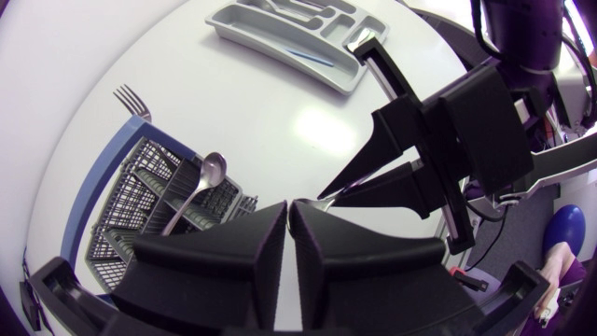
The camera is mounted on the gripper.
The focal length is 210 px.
Operator: Camera-to-surface at (369, 165) range?
Robot: roughly 5.0 in
Operator: Camera-to-surface at (376, 277) range?
Robot: roughly 1.5 in
Operator: Camera-to-surface at (137, 18) range?
Robot: roughly 16.2 in
Operator: Camera-to-surface at (290, 263) range?
Robot: roughly 10.9 in
Operator: Camera-to-surface at (277, 196) range?
Robot: roughly 12.3 in
Operator: Camera-to-surface at (200, 84) range?
Robot: roughly 15.1 in
